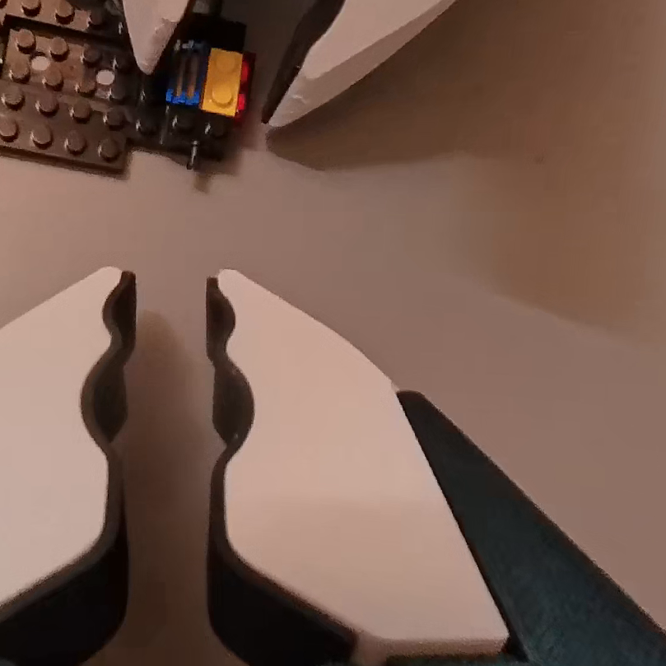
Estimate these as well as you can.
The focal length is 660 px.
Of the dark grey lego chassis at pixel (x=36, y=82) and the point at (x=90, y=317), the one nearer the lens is the point at (x=90, y=317).
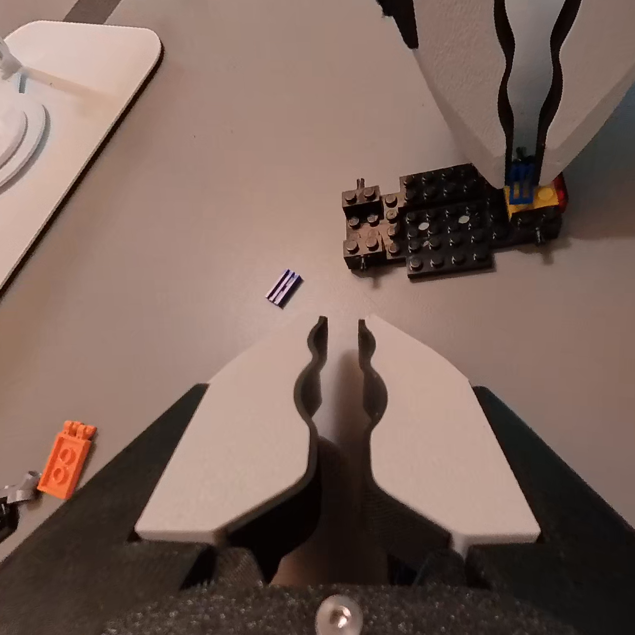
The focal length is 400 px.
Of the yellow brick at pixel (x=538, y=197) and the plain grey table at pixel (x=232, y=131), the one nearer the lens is the yellow brick.
